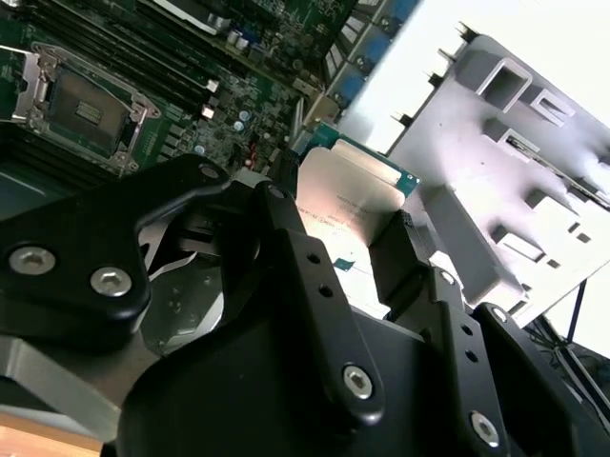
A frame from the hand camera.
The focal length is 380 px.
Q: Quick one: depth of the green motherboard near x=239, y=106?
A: That's 30.6 cm.
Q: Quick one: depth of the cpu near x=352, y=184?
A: That's 14.2 cm.
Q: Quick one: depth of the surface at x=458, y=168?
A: That's 34.7 cm.
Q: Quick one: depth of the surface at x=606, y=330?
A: That's 147.2 cm.
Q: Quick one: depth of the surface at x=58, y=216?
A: That's 7.3 cm.
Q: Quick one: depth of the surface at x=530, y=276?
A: That's 42.0 cm.
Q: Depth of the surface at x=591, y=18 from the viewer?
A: Approximately 28.4 cm.
